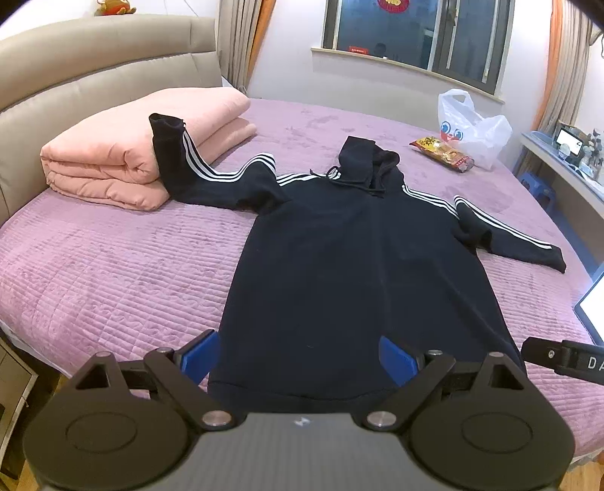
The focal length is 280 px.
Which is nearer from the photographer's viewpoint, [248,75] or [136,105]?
[136,105]

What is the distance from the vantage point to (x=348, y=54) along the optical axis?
172.5 centimetres

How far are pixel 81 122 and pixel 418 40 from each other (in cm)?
233.8

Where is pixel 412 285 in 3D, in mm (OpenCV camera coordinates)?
(199, 35, 461)

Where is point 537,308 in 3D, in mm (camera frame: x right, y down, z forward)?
(530, 95, 447)

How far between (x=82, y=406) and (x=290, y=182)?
27.29 inches

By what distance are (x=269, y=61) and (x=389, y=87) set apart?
3.246ft

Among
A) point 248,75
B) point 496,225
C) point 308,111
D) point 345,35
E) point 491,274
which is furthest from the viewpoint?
point 248,75

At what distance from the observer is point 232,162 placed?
31.40 inches

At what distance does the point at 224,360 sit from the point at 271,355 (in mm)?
62

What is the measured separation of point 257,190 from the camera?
577 millimetres

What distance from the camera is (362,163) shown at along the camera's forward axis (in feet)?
2.492

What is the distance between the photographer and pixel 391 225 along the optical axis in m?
0.592

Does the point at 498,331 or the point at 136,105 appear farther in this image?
the point at 136,105

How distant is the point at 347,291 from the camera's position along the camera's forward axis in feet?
1.451

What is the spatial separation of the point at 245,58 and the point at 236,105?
1490 mm

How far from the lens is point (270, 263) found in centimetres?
47.2

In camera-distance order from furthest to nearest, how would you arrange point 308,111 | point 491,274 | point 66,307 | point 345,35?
point 345,35, point 308,111, point 491,274, point 66,307

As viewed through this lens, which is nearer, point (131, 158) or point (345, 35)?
point (131, 158)

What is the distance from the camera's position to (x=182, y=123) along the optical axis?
0.553 metres

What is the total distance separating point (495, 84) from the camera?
1.572 m

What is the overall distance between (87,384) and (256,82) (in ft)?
8.282

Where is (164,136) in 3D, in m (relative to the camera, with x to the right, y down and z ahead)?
(-0.286, -0.280, 0.523)
